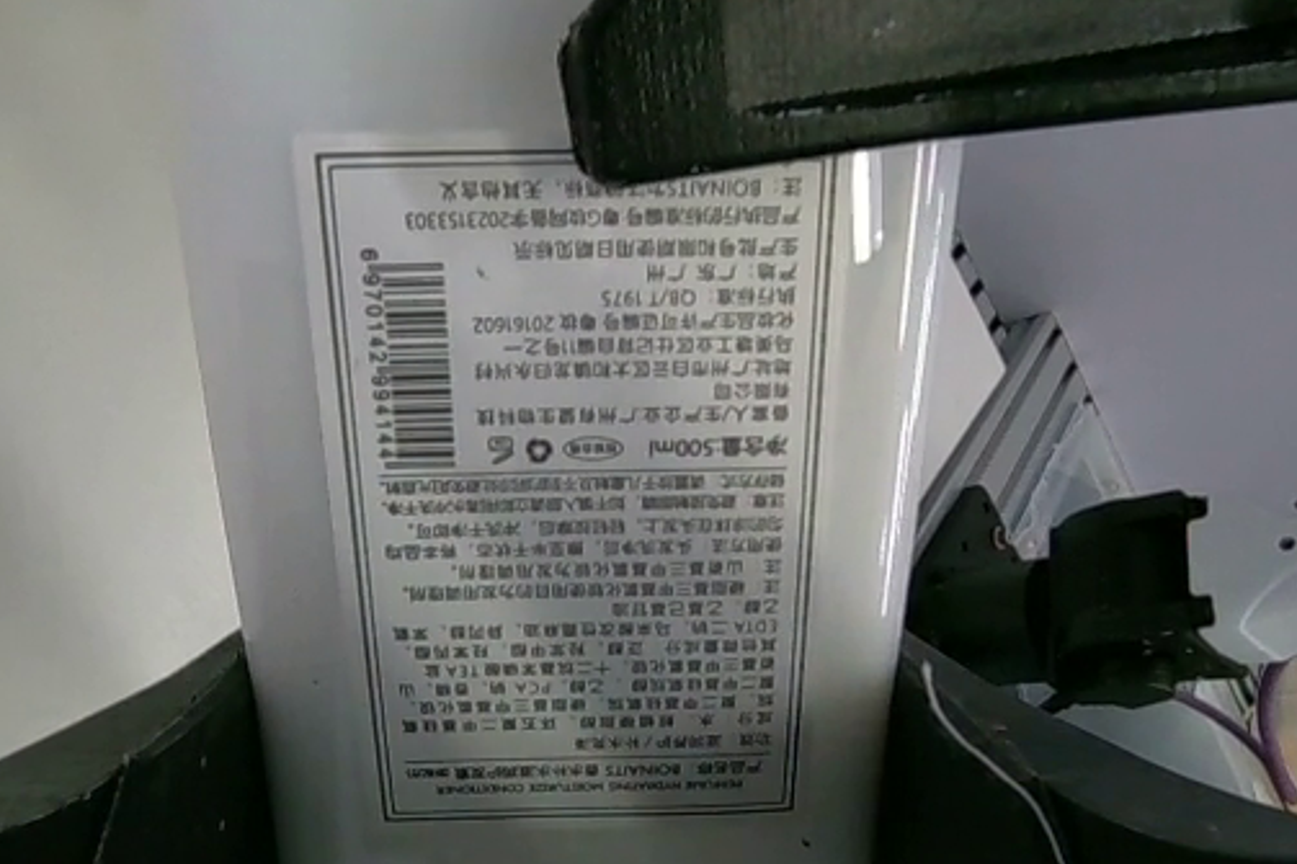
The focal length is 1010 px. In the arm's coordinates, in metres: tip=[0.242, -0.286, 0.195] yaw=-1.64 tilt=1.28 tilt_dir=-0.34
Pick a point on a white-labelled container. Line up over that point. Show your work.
White-labelled container: pixel (388, 14)
Where the gripper would land: (165, 718)
Offset right in the picture ~ -0.067 m, after correcting for the viewing angle (in raw pixels, the point is right of the landing spot)
Offset up in the picture ~ 0.036 m
Picture right, in the arm's axes = (cos(yaw), sin(yaw)) = (cos(-1.64), sin(-1.64)) = (-0.069, -0.998)
Picture up, in the arm's axes = (-sin(yaw), cos(yaw)) = (0.998, -0.069)
Move = offset right * picture right + offset up * picture up = -0.067 * (-0.069, -0.998) + 0.036 * (0.998, -0.069) = (0.041, 0.064) m
Target = tip + move = (0.242, -0.286) + (0.041, 0.064) = (0.283, -0.222) m
Distance to move = sqrt(0.041**2 + 0.064**2) = 0.076 m
Already lined up (within 0.02 m)? 0.076 >= 0.02, so no
